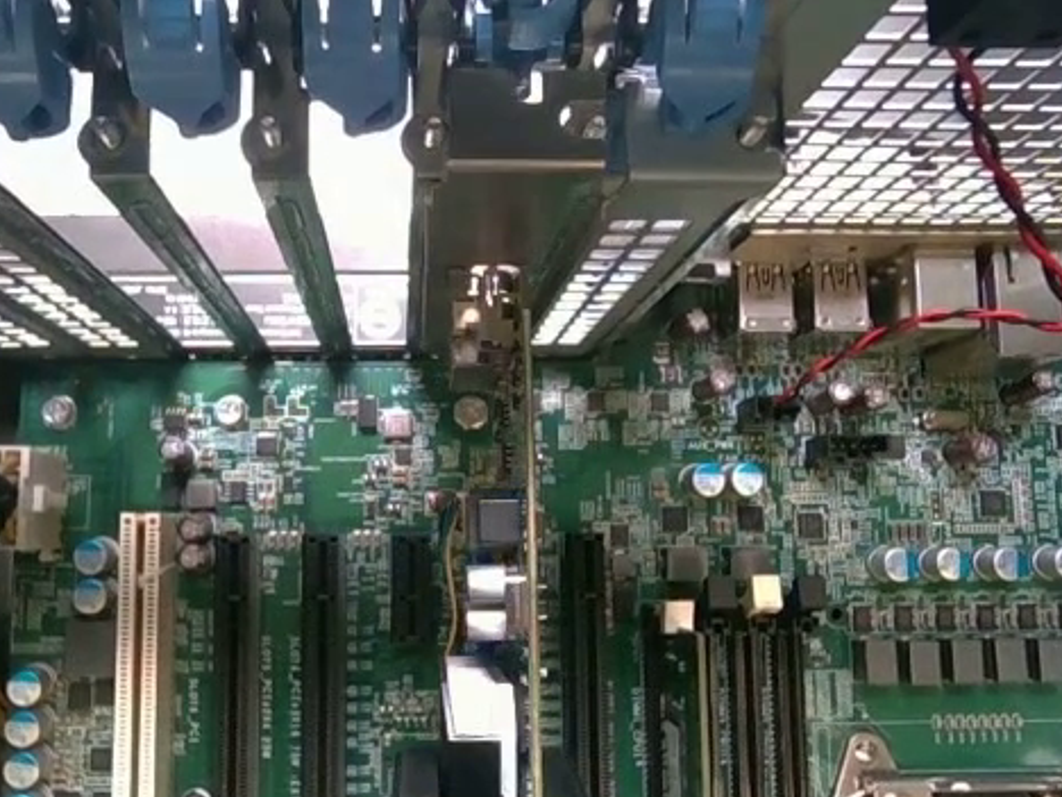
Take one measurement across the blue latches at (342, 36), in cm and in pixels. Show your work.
True size ~ 1.1 cm
Opposite edges: (302, 36), (402, 36)
Size in pixels = 402 - 302 = 100 px
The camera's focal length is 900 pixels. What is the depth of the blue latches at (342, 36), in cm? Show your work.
Distance from the camera = focal length * true size / size in pixels = 900 * 1.1 / 100 = 9.9 cm
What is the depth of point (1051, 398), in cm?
22.2
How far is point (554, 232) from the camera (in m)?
0.14
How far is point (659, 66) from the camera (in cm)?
10.2
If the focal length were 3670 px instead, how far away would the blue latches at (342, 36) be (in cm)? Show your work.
Distance from the camera = focal length * true size / size in pixels = 3670 * 1.1 / 100 = 40.4 cm
